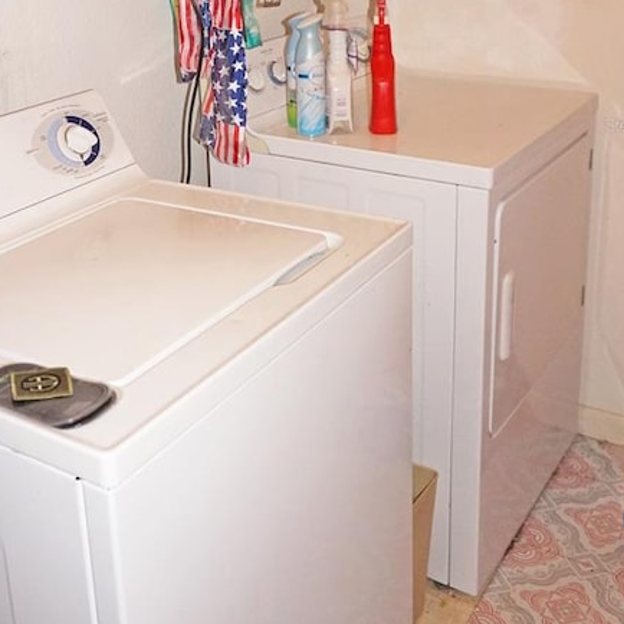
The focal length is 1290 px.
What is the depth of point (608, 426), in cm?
293.3
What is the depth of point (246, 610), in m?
1.725
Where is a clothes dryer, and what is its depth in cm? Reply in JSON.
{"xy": [466, 272], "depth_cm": 230.8}
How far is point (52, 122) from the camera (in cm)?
215.5
